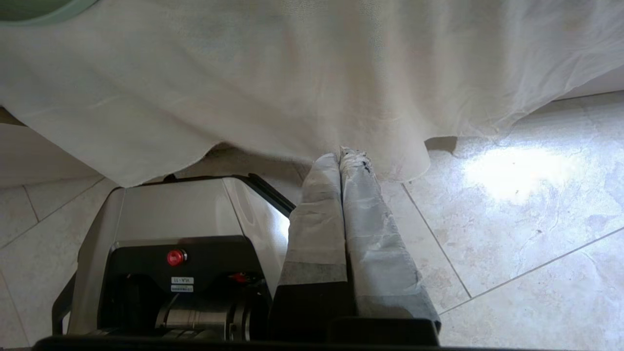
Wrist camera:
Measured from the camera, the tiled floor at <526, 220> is 63.0 cm away.
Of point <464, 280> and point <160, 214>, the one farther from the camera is point <464, 280>.
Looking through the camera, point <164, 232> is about 50.7 cm away.
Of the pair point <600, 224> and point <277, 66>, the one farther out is point <600, 224>.
